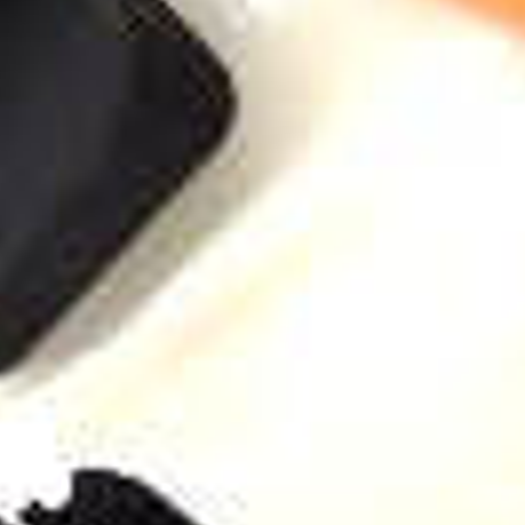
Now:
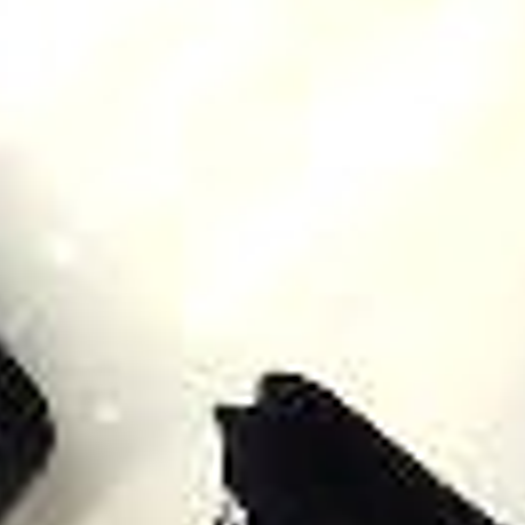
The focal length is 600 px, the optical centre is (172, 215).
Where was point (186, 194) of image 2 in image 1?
out of view
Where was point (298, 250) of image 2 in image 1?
out of view
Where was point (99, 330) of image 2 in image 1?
[307, 3]
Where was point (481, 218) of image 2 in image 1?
out of view
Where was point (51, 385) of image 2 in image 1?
[244, 63]
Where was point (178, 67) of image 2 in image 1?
out of view
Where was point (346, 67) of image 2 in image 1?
out of view
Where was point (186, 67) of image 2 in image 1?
out of view
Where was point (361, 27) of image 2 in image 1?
out of view
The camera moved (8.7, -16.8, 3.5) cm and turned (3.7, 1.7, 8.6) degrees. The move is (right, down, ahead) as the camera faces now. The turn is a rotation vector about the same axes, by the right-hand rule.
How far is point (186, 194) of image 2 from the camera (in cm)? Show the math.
In image 1: out of view, so can't triangulate
Depth ≈ 26.8 cm
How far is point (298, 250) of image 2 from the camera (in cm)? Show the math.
In image 1: out of view, so can't triangulate
Depth ≈ 24.5 cm
